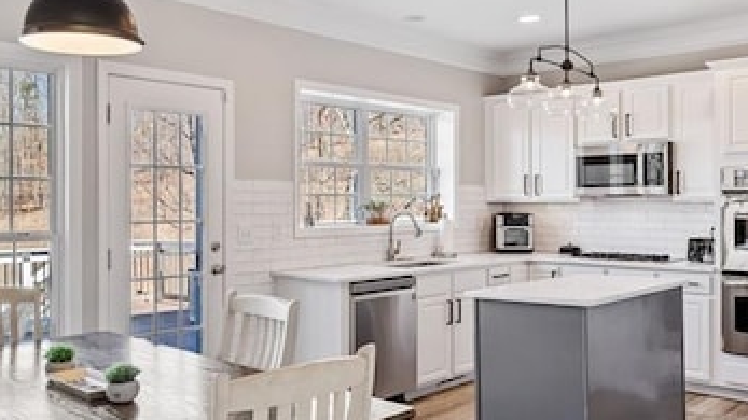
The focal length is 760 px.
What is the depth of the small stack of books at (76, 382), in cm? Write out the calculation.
Endpoints: (46, 377), (106, 388)
True span ≈ 18.5 cm
Span in the image = √((106 - 46)² + (388 - 377)²) = 61 px
Distance from the camera = focal length × true span / span in the image = 760 × 18.5 / 61 = 230.5 cm
